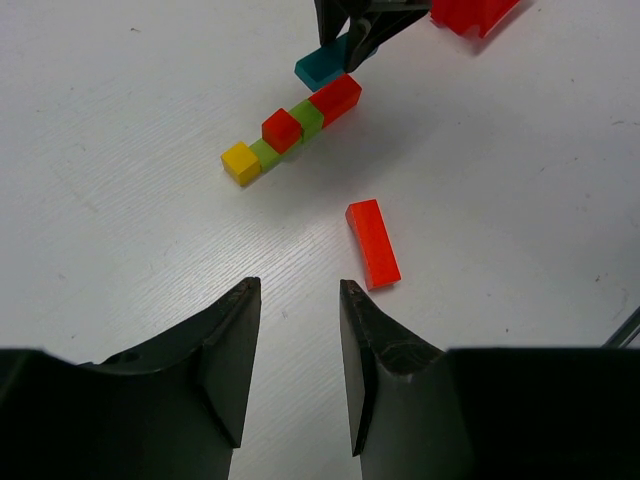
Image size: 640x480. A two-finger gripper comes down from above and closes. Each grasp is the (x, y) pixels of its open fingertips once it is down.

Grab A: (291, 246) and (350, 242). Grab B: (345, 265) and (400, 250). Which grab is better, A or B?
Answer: B

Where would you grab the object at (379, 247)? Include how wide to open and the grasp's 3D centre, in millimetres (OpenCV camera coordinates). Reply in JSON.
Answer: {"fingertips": [[344, 253], [394, 241]], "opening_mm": 48, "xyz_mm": [52, 3, 355]}

